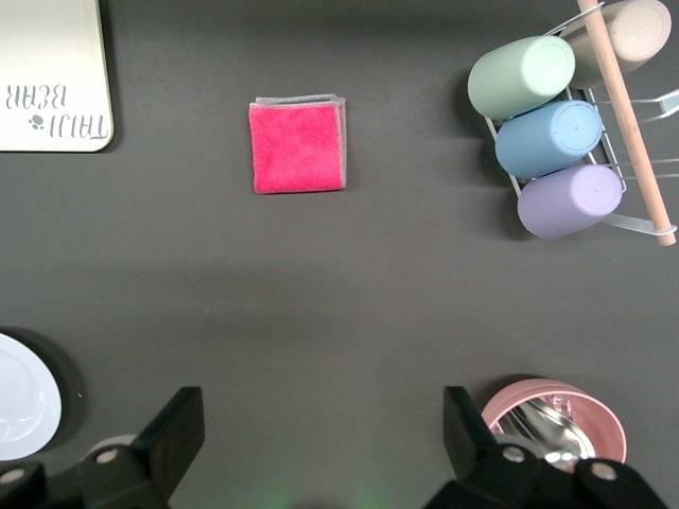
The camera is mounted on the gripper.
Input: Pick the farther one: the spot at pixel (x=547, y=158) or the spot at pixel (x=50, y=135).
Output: the spot at pixel (x=50, y=135)
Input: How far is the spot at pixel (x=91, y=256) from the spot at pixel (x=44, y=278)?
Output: 0.086 m
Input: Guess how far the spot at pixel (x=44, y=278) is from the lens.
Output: 0.603 m
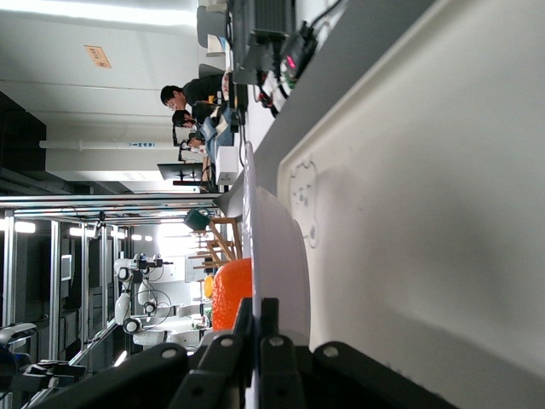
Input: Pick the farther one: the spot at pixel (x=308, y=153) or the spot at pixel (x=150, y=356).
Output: the spot at pixel (x=308, y=153)
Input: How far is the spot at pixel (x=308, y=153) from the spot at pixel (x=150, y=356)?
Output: 0.285 m
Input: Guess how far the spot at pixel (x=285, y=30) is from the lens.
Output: 0.475 m
